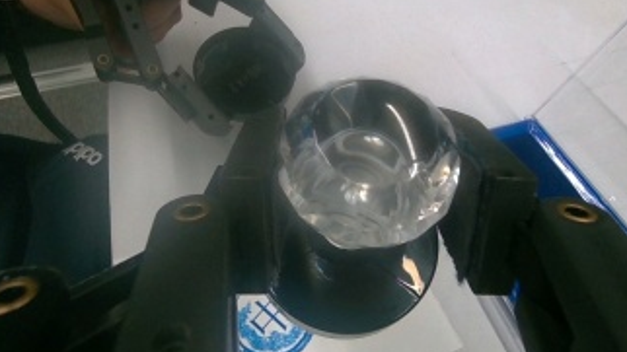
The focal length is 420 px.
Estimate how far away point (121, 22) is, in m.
0.21
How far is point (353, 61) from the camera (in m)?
0.33
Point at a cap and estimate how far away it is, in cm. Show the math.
Position in the image: (246, 72)
Edge pixels: (210, 36), (276, 102)
Span in the image = √((276 − 210)² + (102 − 36)²) = 93 px
True span ≈ 4.9 cm
Depth = focal length × true span / span in the image = 420 × 4.9 / 93 = 22.1 cm
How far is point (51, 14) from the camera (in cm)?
26.0
